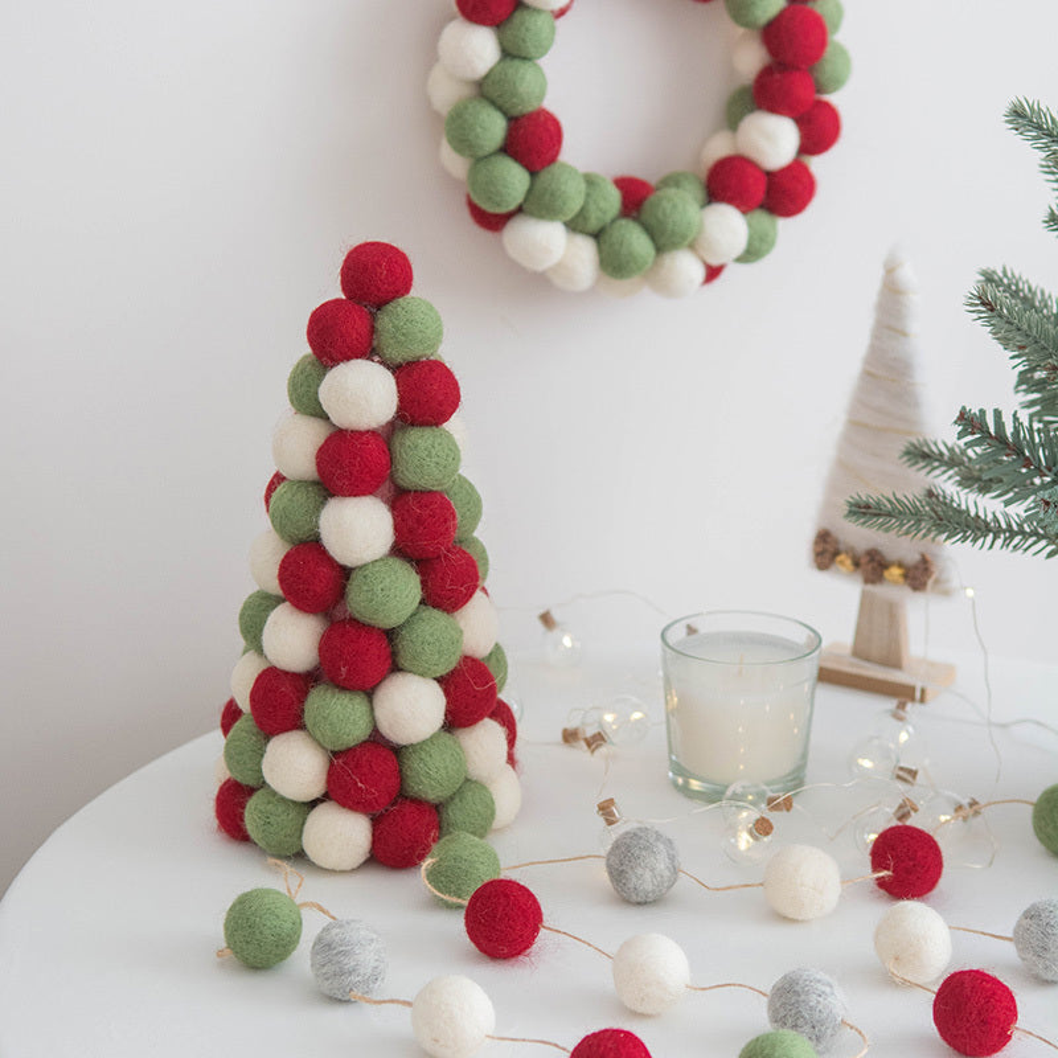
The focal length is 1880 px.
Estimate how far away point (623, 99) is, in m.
0.883
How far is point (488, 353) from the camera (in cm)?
91.9
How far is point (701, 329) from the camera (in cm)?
94.2
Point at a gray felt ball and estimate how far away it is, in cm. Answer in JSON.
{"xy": [642, 865], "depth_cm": 63.3}
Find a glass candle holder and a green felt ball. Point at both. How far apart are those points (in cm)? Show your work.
Glass candle holder: at (738, 701), depth: about 70.4 cm
Green felt ball: at (262, 927), depth: about 58.7 cm
Difference across the image: about 17.2 cm
Depth difference = 70.4 - 58.7 = 11.7 cm
Distance = sqrt(difference across the image^2 + depth difference^2) = sqrt(17.2^2 + 11.7^2) = 20.8 cm
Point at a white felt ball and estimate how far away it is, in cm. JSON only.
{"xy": [913, 942], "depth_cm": 58.3}
